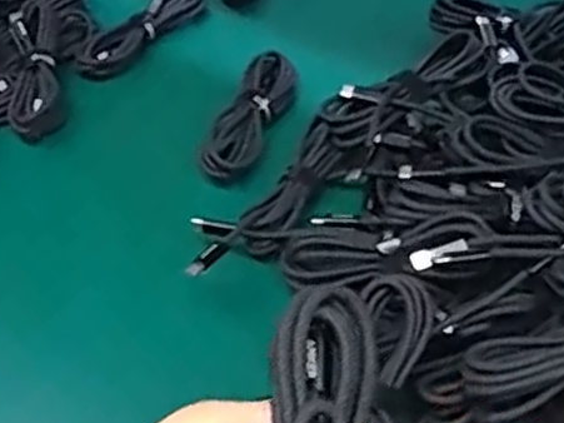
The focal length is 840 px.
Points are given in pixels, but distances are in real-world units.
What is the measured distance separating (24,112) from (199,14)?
0.157 metres

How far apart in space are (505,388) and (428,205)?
10.7 centimetres

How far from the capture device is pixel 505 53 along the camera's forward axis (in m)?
0.539

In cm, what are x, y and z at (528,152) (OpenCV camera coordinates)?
(13.6, -3.3, 47.3)

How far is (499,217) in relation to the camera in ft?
1.446

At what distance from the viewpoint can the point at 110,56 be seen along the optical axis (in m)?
0.598

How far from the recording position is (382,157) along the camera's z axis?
0.512m

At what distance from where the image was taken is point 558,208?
40.4 centimetres

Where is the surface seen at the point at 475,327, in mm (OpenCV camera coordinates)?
(89, 53, 396)

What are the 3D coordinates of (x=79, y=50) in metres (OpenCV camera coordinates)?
(-0.148, -0.118, 0.602)

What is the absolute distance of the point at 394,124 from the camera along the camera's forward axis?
0.504m

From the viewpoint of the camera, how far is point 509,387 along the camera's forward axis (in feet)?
1.205

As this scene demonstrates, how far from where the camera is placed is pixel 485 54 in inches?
20.87

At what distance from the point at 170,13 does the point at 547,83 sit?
0.276m

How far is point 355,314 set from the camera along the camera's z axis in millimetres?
256

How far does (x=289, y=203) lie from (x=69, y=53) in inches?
8.77

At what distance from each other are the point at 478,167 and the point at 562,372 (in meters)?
0.131

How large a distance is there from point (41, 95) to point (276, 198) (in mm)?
189
